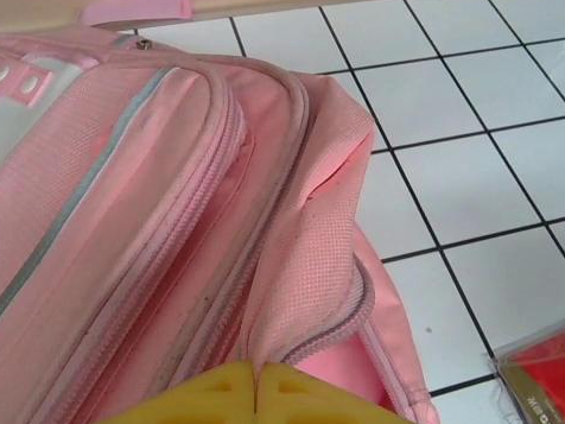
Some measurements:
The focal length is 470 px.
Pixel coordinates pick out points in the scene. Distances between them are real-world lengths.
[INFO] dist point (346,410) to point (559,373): 33cm
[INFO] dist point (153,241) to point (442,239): 30cm
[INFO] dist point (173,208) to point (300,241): 6cm
